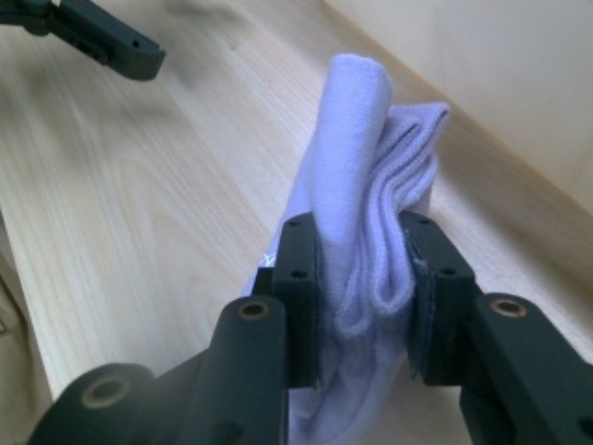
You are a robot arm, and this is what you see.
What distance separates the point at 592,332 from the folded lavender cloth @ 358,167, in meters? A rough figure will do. Approximately 0.09 m.
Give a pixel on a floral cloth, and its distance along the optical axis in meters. This image doesn't seem to have a floral cloth in it.
